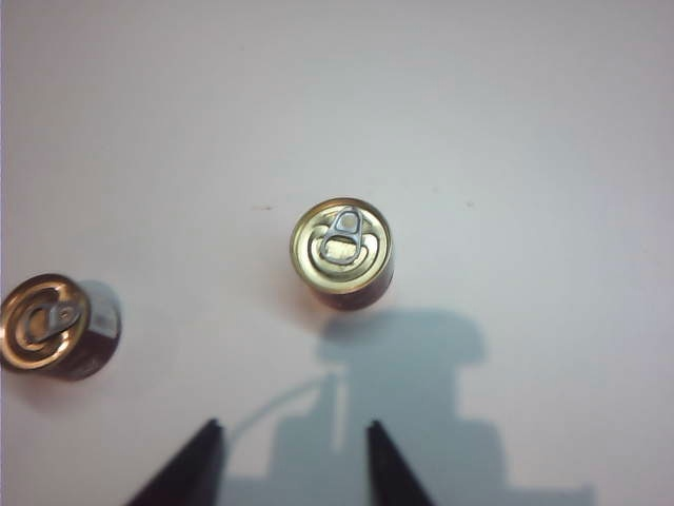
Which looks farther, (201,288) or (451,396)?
(201,288)

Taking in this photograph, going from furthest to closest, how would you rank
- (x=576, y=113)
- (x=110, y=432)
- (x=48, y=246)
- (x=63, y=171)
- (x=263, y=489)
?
1. (x=63, y=171)
2. (x=48, y=246)
3. (x=576, y=113)
4. (x=110, y=432)
5. (x=263, y=489)

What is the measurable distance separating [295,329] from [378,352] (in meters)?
0.05

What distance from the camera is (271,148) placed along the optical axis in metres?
0.33

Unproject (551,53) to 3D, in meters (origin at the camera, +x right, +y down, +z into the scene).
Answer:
(0.139, -0.133, 0.322)

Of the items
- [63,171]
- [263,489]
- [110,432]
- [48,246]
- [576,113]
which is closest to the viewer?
[263,489]

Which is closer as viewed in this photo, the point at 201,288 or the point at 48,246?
the point at 201,288

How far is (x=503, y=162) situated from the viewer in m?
0.30

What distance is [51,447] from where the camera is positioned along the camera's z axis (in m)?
0.27

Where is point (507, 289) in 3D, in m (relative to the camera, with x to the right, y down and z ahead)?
(0.091, 0.021, 0.266)

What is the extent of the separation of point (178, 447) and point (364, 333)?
0.12 meters

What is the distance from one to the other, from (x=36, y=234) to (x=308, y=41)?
23.7 centimetres

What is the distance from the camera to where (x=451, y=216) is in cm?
28.8

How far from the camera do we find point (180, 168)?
13.12 inches

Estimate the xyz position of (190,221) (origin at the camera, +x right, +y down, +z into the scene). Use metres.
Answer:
(-0.101, -0.019, 0.315)

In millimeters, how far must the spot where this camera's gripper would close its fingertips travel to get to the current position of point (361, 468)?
165

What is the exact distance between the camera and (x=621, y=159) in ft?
0.94

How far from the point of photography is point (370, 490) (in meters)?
0.24

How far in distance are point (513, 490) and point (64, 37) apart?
46.6cm

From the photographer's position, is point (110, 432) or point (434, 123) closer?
point (110, 432)

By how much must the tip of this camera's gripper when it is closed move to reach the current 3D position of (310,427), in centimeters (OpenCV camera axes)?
(-0.9, 5.6, 15.9)

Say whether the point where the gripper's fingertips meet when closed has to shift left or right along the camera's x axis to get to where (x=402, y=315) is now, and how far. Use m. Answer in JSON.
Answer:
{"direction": "right", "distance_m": 0.043}

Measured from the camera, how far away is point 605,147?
290 millimetres

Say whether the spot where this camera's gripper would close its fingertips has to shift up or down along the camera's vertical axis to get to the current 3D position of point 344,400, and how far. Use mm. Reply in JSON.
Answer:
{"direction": "down", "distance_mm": 42}

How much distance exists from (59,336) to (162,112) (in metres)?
0.18

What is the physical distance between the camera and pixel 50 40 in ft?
1.33

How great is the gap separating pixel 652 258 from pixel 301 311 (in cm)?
19.5
